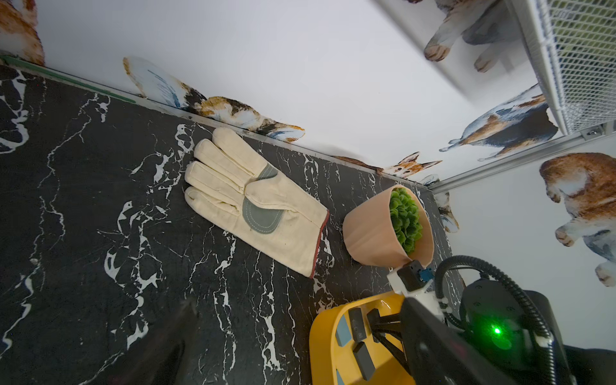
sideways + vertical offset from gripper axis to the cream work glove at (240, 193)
The in-plane displacement from the gripper axis to the cream work glove at (240, 193) amounts to 0.091 metres left and 0.065 metres down.
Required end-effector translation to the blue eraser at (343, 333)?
0.068 metres right, 0.265 metres down and 0.149 metres forward, gripper frame.
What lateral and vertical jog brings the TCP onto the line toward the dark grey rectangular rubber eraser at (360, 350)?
Slide 0.098 metres right and 0.296 metres down.
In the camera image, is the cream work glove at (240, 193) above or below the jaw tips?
In the camera image, the cream work glove at (240, 193) is above the jaw tips.
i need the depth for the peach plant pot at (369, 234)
Maybe 0.371 metres.
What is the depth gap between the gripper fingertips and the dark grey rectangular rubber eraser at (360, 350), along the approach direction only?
Close to 0.141 metres.
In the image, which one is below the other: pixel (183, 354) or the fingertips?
Pixel (183, 354) appears below the fingertips in the image.
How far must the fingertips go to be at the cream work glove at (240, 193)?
0.250 metres, roughly.
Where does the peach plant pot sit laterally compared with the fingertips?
Estimate: 0.117 metres right.
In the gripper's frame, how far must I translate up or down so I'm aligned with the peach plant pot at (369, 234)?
The up/down move of the end effector in its own frame that lines it up with the peach plant pot at (369, 234) is 0.147 metres down.
